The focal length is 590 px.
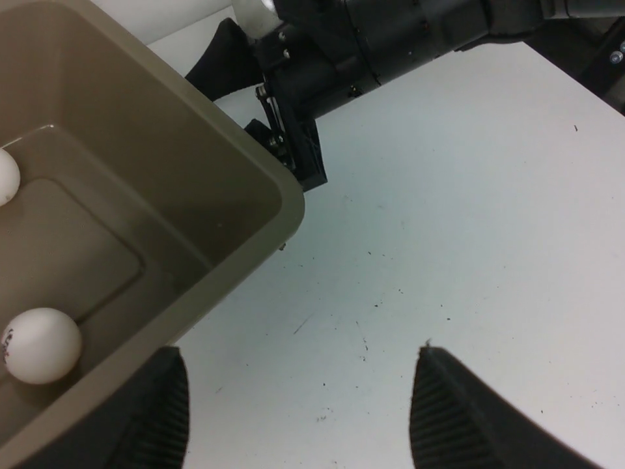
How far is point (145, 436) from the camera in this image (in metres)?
0.09

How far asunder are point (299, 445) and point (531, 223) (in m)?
0.31

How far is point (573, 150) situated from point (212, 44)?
0.43 meters

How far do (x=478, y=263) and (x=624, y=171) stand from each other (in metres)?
0.26

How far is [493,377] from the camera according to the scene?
431 mm

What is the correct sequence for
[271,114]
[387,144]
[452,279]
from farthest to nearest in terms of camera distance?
[387,144] > [452,279] > [271,114]

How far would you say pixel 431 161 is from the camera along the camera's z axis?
0.55 metres

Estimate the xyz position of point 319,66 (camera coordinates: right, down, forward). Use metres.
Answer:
(0.004, -0.096, 0.337)

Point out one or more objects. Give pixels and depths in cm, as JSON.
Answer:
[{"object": "marked ball", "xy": [41, 346], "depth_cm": 31.2}, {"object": "bin", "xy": [255, 251], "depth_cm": 31.0}]

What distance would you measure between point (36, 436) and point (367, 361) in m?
0.23

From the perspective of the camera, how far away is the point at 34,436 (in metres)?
0.23

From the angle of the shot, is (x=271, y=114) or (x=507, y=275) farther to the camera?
(x=507, y=275)

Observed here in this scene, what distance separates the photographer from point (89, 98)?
408 millimetres

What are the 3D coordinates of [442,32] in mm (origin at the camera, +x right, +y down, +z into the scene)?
(69, -107, 317)

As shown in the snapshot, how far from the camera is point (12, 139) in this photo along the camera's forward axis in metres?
0.41

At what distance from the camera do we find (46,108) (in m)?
0.42

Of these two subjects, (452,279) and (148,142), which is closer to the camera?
(148,142)

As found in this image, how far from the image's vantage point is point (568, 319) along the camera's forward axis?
0.49 meters
